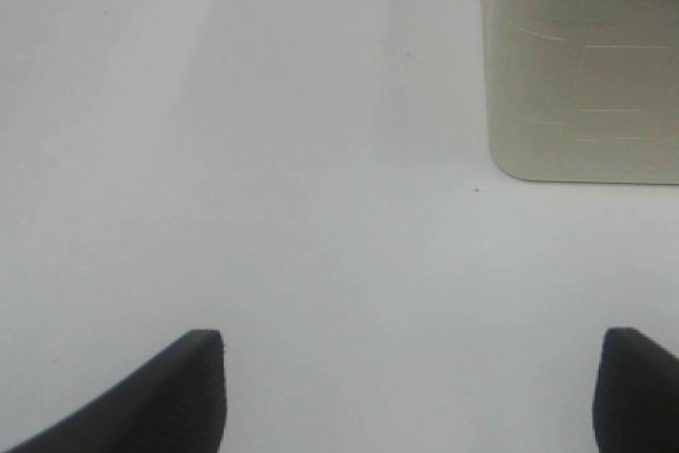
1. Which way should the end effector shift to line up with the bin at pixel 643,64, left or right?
I'd say right.
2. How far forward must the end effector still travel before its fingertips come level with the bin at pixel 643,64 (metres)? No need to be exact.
About 0.27m, forward only.
